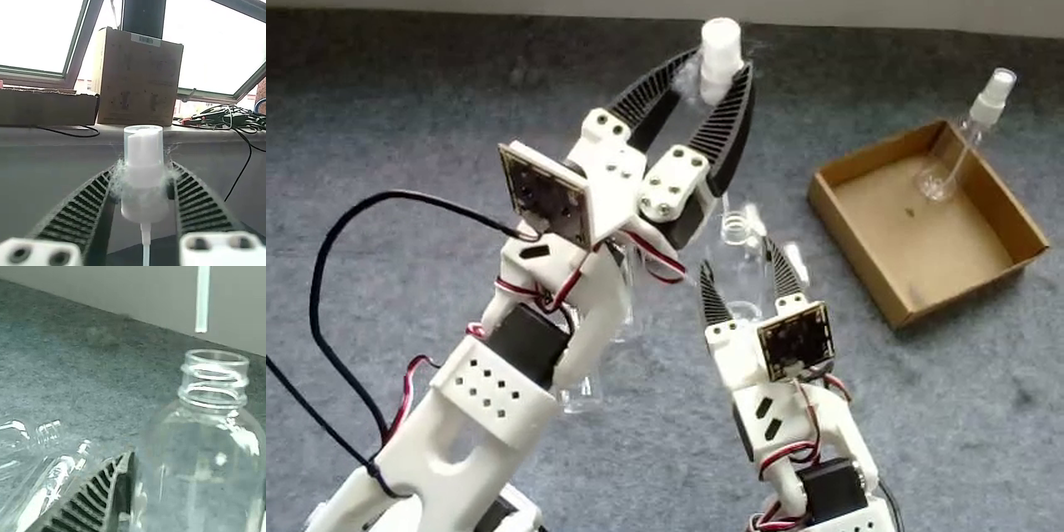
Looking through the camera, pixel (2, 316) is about 48.8 centimetres away.
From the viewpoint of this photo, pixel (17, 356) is 41.2 centimetres away.
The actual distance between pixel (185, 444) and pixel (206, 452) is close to 0.6 centimetres.
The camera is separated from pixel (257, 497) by 10.4 centimetres.
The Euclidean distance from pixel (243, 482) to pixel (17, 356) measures 35.1 centimetres.
